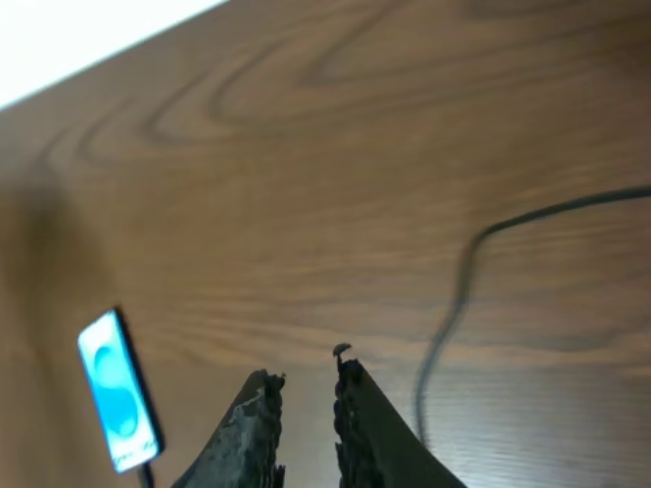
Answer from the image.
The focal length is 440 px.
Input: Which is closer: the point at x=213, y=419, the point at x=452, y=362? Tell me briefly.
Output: That's the point at x=452, y=362.
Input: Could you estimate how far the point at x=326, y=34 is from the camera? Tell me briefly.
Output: Roughly 0.373 m from the viewpoint.
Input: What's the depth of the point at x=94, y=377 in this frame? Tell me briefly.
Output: Looks like 0.464 m.
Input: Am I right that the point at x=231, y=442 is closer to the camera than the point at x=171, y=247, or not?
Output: yes
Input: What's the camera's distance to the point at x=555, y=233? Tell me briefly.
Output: 0.294 m from the camera.
